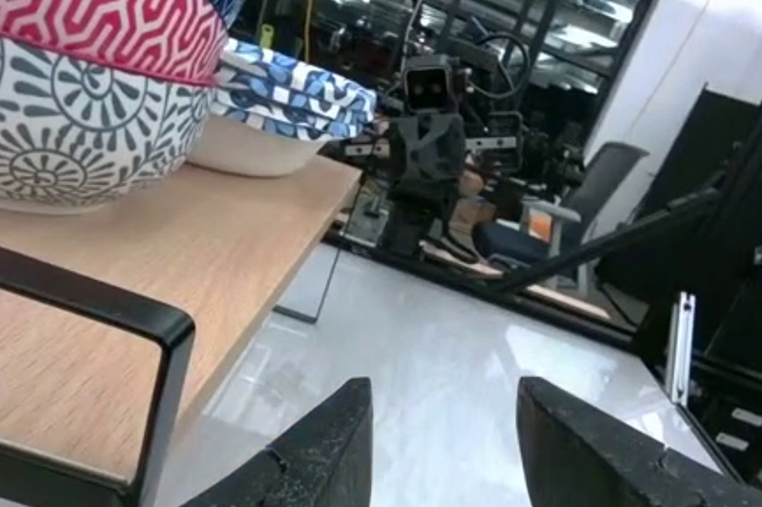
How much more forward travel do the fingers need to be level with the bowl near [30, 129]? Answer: 2.7 inches
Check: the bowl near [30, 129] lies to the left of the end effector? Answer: Yes
